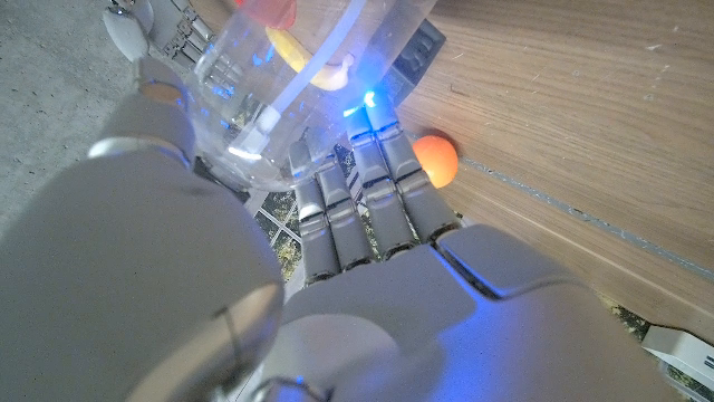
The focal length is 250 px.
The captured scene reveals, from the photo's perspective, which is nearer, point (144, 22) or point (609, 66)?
point (609, 66)

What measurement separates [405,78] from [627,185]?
235mm

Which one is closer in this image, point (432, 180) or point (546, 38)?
point (546, 38)

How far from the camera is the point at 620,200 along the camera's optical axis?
0.262 meters

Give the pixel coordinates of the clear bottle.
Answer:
[295, 67]

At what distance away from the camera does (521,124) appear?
259 mm

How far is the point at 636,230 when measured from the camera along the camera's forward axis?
284 millimetres

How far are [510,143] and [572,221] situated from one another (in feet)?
0.511

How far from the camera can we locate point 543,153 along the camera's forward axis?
0.273 metres

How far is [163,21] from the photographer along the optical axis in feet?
1.204

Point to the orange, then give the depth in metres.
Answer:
(435, 160), 0.351 metres

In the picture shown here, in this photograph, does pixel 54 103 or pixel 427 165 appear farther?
pixel 54 103

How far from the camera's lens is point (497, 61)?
218 millimetres

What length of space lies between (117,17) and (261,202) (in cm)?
55.2

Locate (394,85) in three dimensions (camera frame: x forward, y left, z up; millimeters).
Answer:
(245, -42, 109)

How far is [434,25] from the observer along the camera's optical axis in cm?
22.6

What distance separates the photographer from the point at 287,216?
787 mm

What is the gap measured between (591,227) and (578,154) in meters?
0.144

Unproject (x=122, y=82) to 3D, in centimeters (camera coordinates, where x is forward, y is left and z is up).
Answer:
(73.3, 67.3, 33.6)
